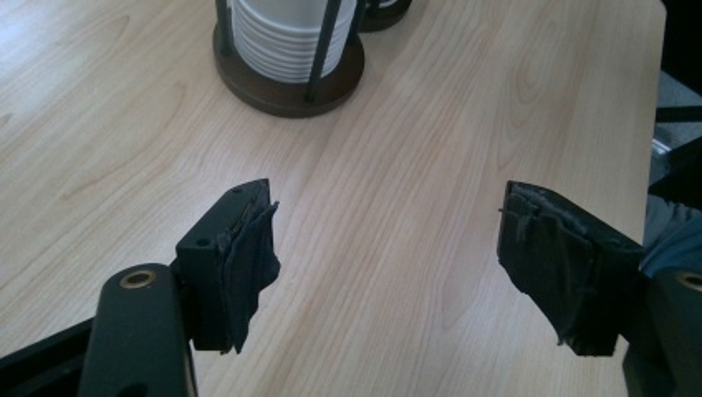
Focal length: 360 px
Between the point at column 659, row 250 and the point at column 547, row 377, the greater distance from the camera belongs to the point at column 659, row 250.
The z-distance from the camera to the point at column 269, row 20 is 7.9 inches.
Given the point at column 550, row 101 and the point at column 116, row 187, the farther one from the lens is the point at column 550, row 101.
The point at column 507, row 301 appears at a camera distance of 9.1 inches.
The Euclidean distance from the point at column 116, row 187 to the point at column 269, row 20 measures 5.0 inches.
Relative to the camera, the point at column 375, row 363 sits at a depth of 7.8 inches.
